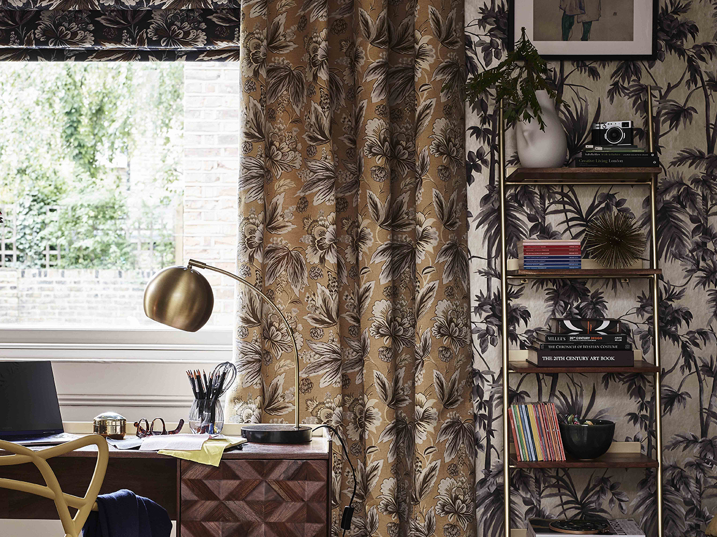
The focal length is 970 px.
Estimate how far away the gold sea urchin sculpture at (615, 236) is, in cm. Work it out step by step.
Edge pixels: (585, 239), (645, 239)
True size: about 21.0 cm
Size in the image = 645 - 585 = 60 px
Depth = focal length * true size / size in the image = 970 * 21.0 / 60 = 339.5 cm
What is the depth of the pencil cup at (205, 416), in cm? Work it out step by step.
Edge pixels: (206, 399), (206, 433)
True size: about 10.0 cm
Size in the image = 433 - 399 = 34 px
Depth = focal length * true size / size in the image = 970 * 10.0 / 34 = 285.3 cm
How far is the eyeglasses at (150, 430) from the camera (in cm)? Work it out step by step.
Edge pixels: (135, 428), (184, 423)
True size: about 14.5 cm
Size in the image = sqrt((184 - 135)^2 + (428 - 423)^2) = 49 px
Depth = focal length * true size / size in the image = 970 * 14.5 / 49 = 287.0 cm
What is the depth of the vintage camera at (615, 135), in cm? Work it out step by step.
Edge pixels: (590, 133), (635, 133)
True size: about 15.1 cm
Size in the image = 635 - 590 = 45 px
Depth = focal length * true size / size in the image = 970 * 15.1 / 45 = 325.5 cm
